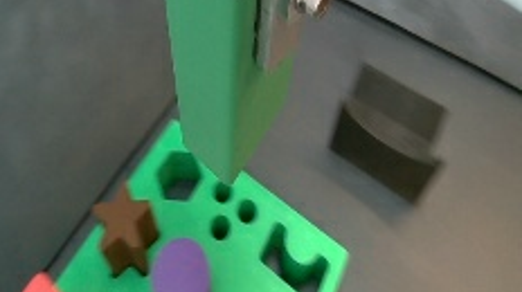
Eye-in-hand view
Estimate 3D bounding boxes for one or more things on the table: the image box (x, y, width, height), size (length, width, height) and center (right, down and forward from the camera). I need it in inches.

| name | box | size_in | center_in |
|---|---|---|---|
| black curved block | [331, 65, 115, 137] | [4.5, 4.3, 2.5] | [6.6, -1.6, 18.6] |

